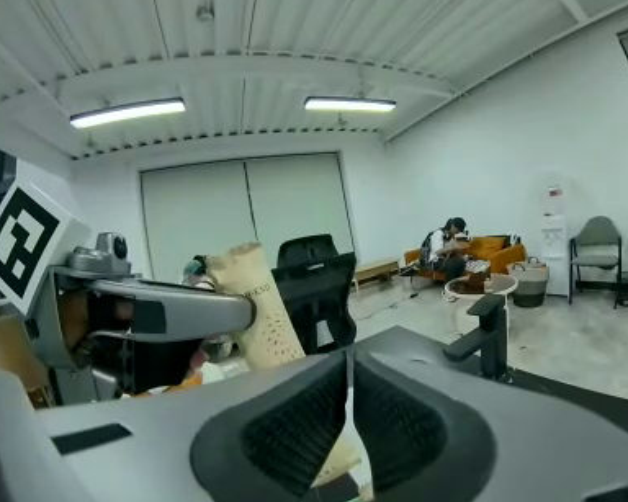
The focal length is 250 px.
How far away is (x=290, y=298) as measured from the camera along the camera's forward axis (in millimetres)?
1426

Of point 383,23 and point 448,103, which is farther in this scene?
point 448,103

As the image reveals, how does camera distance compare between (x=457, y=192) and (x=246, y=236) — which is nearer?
(x=457, y=192)

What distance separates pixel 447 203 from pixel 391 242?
1.485 m

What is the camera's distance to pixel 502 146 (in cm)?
256.8

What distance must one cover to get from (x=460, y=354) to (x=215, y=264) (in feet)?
1.388

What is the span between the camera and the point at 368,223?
477.6 centimetres

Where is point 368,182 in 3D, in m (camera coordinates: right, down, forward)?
(1.085, -1.377, 4.739)

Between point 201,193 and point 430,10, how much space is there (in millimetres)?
4082

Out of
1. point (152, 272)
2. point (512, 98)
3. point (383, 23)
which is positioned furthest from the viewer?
point (152, 272)

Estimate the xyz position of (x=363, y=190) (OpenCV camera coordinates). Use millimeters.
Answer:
(978, -1200, 4726)

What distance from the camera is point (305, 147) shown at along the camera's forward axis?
4.367 m

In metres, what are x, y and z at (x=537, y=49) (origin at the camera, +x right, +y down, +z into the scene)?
(2.475, -2.279, 1.588)

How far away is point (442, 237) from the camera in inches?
122.53

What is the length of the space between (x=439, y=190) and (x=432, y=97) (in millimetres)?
1591

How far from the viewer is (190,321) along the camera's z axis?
15.0 centimetres

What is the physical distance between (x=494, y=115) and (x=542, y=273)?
222.6cm

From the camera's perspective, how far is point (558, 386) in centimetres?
32.3

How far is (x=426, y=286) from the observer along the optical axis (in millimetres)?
3837

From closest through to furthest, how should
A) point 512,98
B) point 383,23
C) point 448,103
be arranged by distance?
1. point 383,23
2. point 512,98
3. point 448,103

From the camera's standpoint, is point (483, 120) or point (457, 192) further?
point (457, 192)

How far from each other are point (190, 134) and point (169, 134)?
340mm

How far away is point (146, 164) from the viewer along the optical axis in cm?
366.3
